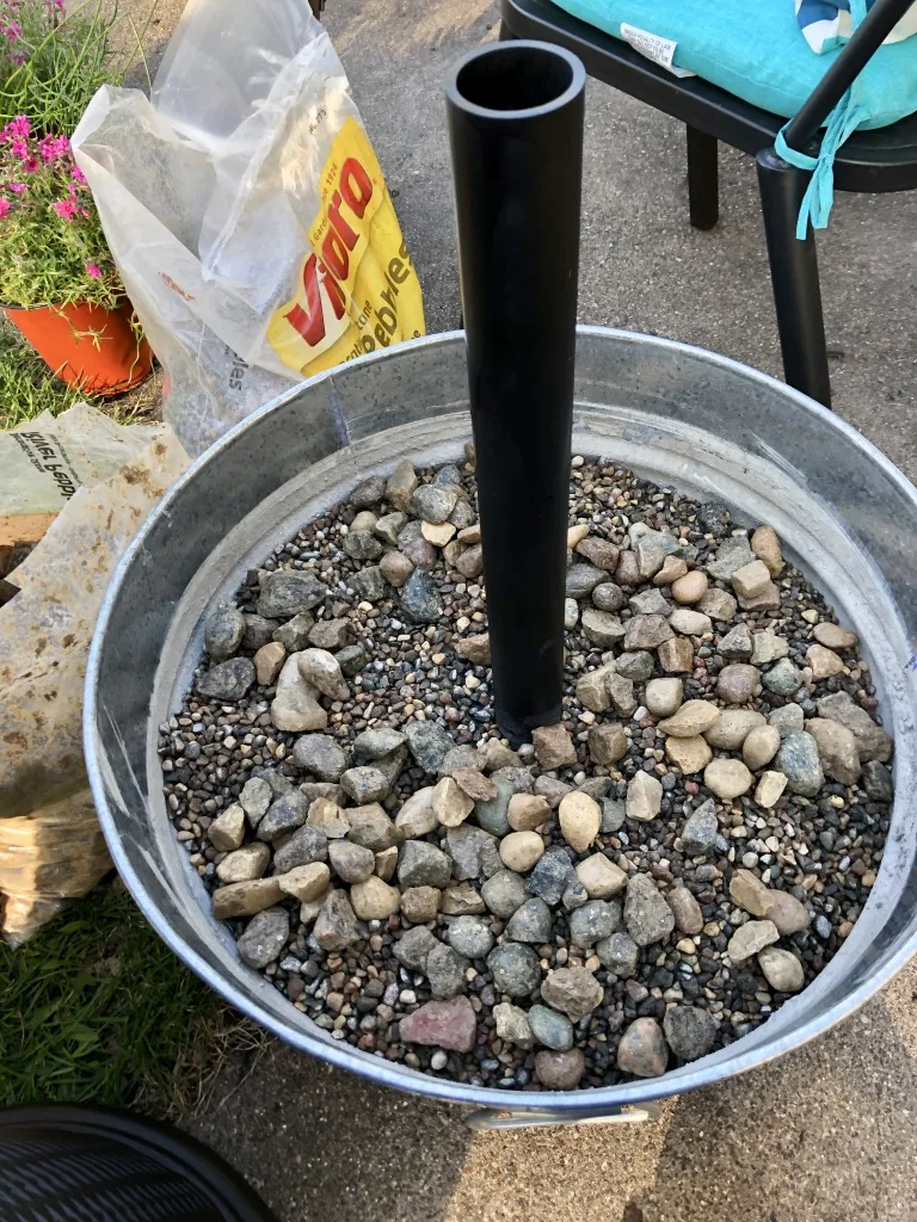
The patio chair leg @ [795, 276] is how far from the camera?
(a) 0.485 m (b) 0.996 m
b
Estimate the distance from the camera to the river rock @ [442, 1025].
(a) 0.810 m (b) 0.505 m
a
Say whether the black pipe @ [519, 345] sits closer to the lens than the turquoise fabric tie @ [822, 162] does.
(a) No (b) Yes
b
Find the distance between the river rock @ [442, 1025] and the turquoise fabric tie @ [822, 162].
(a) 0.374 m (b) 0.607 m (c) 0.985 m (d) 1.600 m
b
